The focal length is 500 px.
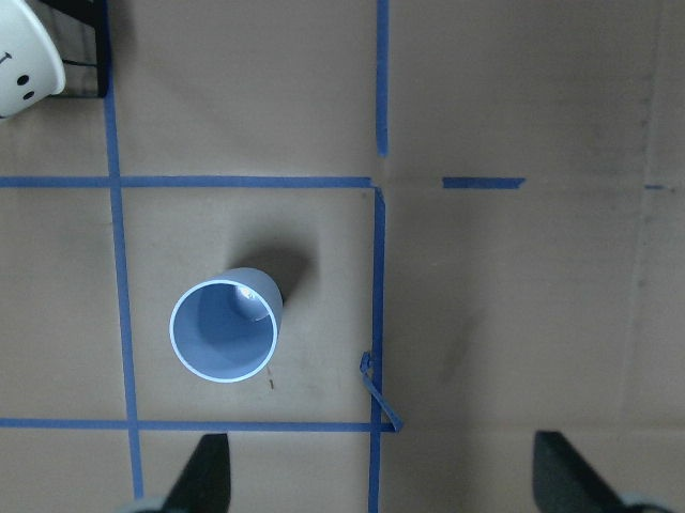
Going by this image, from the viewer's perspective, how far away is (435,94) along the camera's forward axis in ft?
1.42

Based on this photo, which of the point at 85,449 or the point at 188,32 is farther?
the point at 85,449

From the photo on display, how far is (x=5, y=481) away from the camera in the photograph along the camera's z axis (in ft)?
1.66

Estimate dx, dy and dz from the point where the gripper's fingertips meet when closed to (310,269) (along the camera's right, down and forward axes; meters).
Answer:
(-0.046, -0.045, 0.301)

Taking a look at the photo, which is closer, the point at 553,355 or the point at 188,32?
the point at 188,32

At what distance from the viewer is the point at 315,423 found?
490 millimetres

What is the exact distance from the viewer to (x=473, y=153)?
1.443 feet

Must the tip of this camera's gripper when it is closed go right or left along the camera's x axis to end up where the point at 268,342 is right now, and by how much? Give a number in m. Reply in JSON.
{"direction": "left", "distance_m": 0.079}

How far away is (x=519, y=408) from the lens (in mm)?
484

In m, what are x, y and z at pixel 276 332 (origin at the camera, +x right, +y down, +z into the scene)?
(-0.052, 0.057, 0.364)

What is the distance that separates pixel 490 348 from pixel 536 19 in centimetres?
29.6

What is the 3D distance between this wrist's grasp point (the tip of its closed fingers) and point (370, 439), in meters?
0.35

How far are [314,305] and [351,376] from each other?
3.16 inches

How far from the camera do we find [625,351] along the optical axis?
0.47m

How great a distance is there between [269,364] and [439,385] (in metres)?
0.17

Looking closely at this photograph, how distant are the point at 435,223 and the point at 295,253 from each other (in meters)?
0.13

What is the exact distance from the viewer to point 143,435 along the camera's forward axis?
49.4 cm

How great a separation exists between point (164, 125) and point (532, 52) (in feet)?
1.07

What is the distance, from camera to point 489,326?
1.538ft

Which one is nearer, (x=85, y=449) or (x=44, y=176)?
(x=44, y=176)

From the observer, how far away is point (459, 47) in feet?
1.39

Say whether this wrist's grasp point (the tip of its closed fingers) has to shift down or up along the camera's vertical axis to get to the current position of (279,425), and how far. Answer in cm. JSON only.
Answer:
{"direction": "down", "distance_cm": 11.1}

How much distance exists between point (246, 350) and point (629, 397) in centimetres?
37.0

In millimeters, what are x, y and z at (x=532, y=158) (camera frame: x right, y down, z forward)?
(165, -86, 440)

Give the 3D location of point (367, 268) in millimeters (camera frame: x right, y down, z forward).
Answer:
(19, 12, 460)
